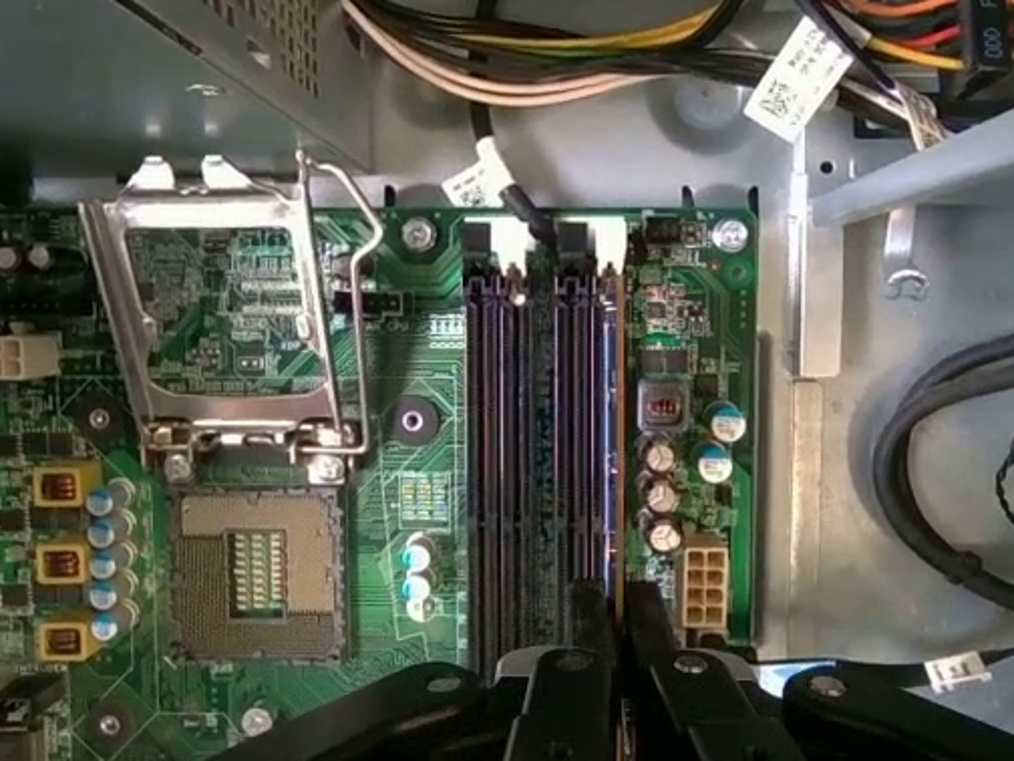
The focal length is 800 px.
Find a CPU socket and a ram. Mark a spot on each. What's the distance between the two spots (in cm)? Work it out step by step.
CPU socket: at (260, 572), depth ≈ 18.8 cm
Ram: at (614, 433), depth ≈ 17.4 cm
Offset in the image plane ≈ 9.0 cm
Depth offset = 18.8 - 17.4 = 1.4 cm
Distance = √(offset in the image plane² + depth offset²) = √(9.0² + 1.4²) = 9.1 cm
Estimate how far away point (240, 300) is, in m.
0.185
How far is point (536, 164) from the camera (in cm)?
19.2
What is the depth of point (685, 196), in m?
0.192
